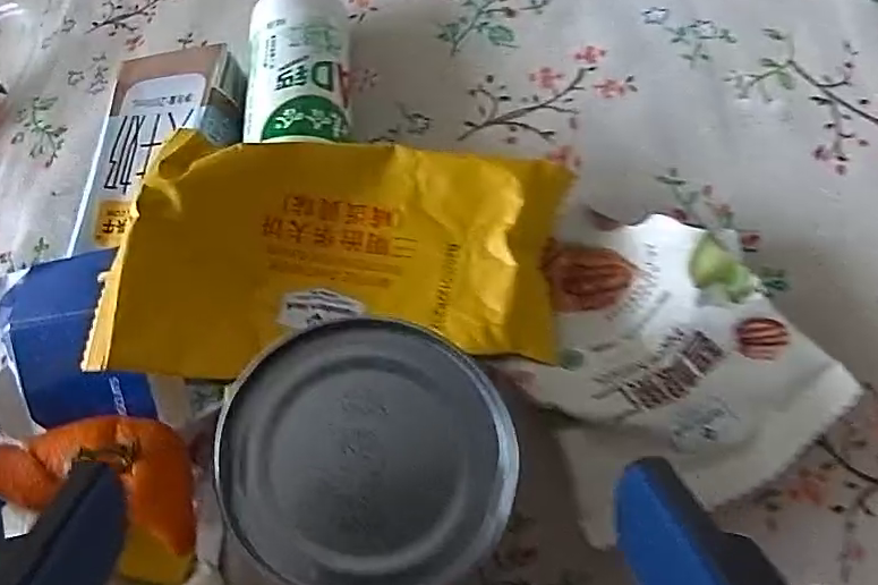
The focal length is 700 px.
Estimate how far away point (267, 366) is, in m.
0.121
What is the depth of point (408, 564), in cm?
10.8
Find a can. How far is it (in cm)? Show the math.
Pixel: (367, 450)
Opposite edges: (233, 392), (500, 534)
Span in pixels = sqrt((500 - 233)**2 + (534 - 392)**2) = 302 px
Real span ~ 5.2 cm
Depth = focal length * real span / span in pixels = 700 * 5.2 / 302 = 12.1 cm
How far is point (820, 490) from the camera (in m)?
0.150
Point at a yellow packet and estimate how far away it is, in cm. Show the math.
Pixel: (247, 245)
Opposite edges: (121, 247), (544, 280)
Span in pixels = sqrt((544 - 121)**2 + (280 - 247)**2) = 424 px
Real span ~ 11.0 cm
Depth = focal length * real span / span in pixels = 700 * 11.0 / 424 = 18.2 cm
